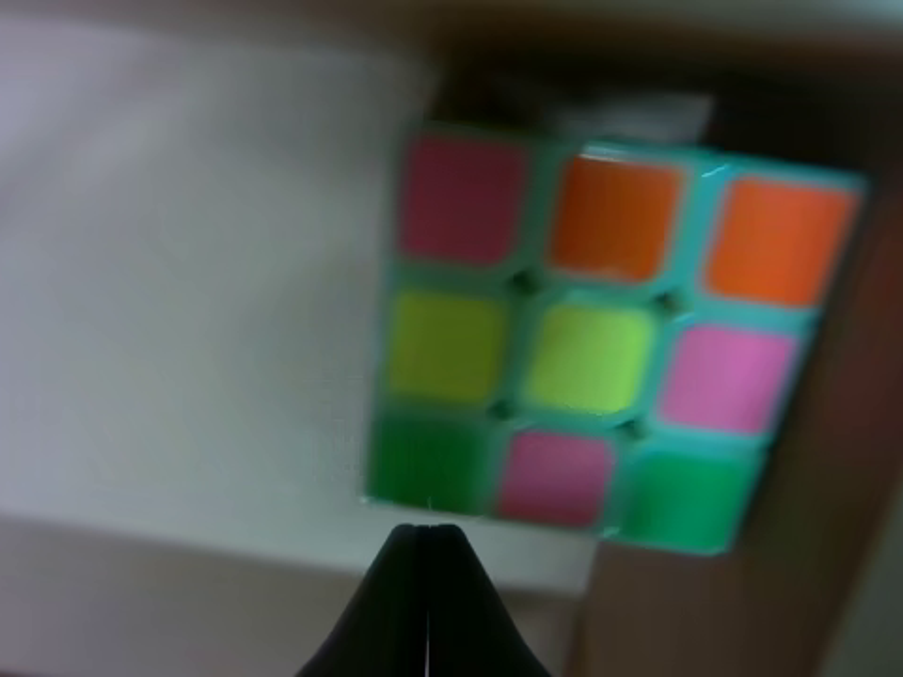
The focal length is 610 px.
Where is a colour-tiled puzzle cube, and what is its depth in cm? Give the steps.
Position in the image: (614, 266)
Opposite edges: (385, 299), (797, 367)
Span in pixels = √((797 - 385)² + (367 - 299)²) = 418 px
True span ≈ 5.4 cm
Depth = focal length · true span / span in pixels = 610 · 5.4 / 418 = 7.9 cm
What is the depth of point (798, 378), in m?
0.078
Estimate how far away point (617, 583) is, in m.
0.139
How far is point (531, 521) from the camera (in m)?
0.089
